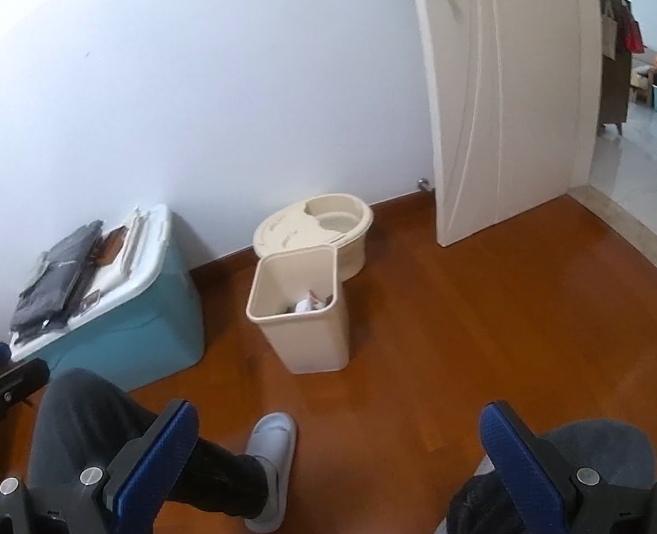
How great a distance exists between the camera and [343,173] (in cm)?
118.5

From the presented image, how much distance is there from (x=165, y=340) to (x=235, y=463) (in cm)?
47.8

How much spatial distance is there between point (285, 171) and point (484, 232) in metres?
0.756

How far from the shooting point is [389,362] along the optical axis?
0.849 meters

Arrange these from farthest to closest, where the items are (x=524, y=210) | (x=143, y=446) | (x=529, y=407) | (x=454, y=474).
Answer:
(x=524, y=210) → (x=529, y=407) → (x=454, y=474) → (x=143, y=446)

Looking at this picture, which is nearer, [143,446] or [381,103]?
[143,446]

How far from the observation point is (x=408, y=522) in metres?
0.531

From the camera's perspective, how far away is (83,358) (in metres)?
0.776

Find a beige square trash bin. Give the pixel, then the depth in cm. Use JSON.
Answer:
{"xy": [298, 334], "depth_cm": 75.5}

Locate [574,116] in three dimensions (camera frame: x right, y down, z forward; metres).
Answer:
(0.997, -0.662, 1.031)

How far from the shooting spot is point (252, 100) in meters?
0.942

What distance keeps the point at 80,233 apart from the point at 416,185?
48.34 inches

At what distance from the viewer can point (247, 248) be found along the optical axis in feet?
4.127

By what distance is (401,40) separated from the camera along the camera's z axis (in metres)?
0.925

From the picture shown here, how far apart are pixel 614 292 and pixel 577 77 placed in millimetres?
856

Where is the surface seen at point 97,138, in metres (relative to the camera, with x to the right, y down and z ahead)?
(-0.722, -0.425, 0.830)

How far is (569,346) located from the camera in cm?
74.2

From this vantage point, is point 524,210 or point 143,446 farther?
point 524,210
